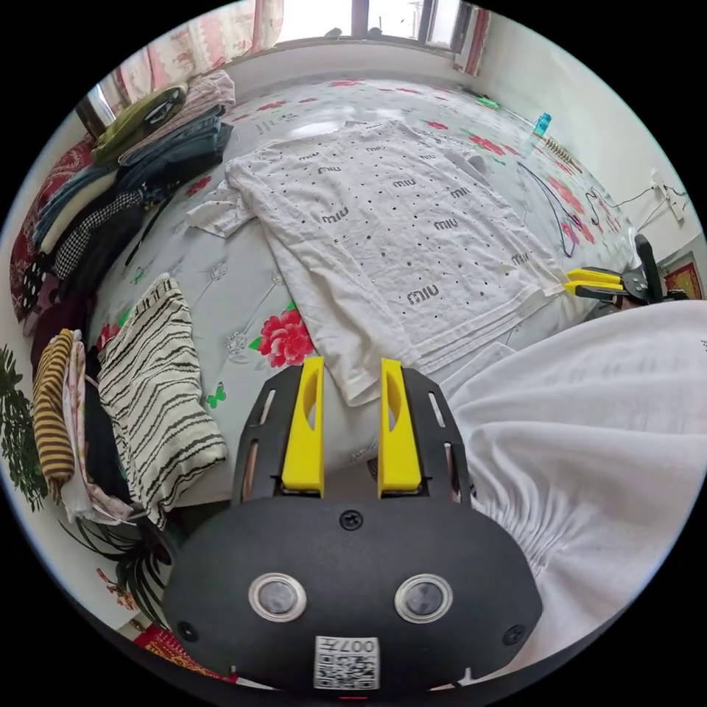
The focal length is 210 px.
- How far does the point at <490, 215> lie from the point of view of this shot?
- Looks like 30.9cm.
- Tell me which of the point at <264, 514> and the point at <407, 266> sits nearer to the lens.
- Pretty sure it's the point at <264, 514>.
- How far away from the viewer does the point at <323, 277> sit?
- Approximately 28.0cm.
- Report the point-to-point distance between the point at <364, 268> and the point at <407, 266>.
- Roughly 6.6cm.
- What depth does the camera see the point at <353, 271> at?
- 28.2cm or so.
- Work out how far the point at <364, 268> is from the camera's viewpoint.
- The camera is 29.4cm from the point at <364, 268>.
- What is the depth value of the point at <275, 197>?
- Somewhere near 30.1cm.
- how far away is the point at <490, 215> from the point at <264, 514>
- Straight line: 51.9cm.
